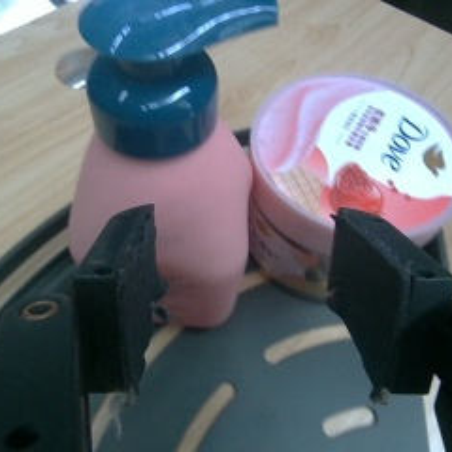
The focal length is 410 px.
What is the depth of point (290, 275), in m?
0.201
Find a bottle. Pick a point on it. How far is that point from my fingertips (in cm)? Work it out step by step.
Where the fingertips would meet: at (242, 253), depth ~ 11.4 cm
Bottle: at (166, 161), depth ~ 12.6 cm
Ahead = object depth - fingertip depth = 12.6 - 11.4 = 1.2 cm
Right of the fingertips ~ -2.2 cm
Down from the fingertips ~ -2.8 cm
Straight-line distance = sqrt(ahead**2 + right**2 + down**2) = sqrt(1.2**2 + (-2.2)**2 + (-2.8)**2) = 3.8 cm
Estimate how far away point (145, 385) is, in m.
0.193
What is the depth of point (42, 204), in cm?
24.7
